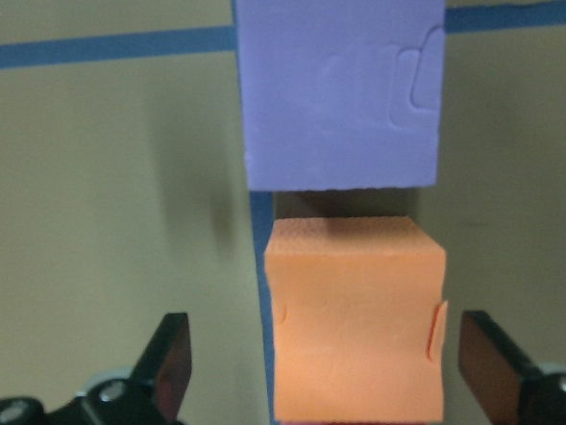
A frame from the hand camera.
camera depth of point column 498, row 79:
7.3 inches
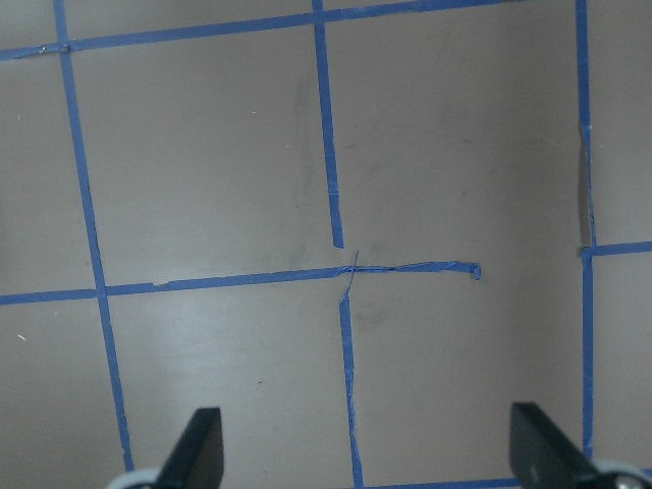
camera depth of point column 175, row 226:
18.4 inches
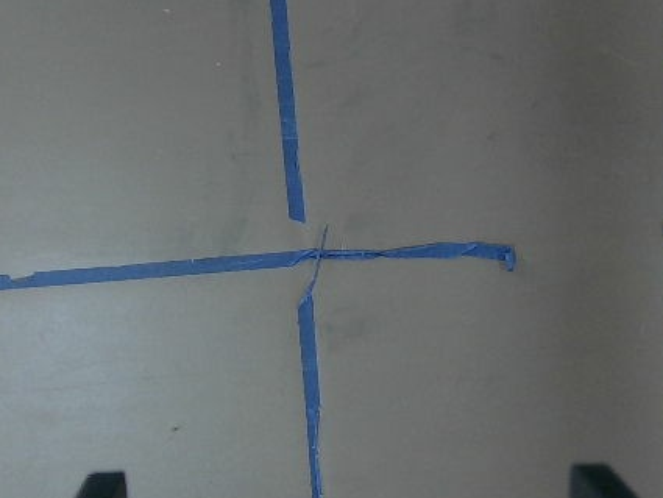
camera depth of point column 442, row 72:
17.4 inches
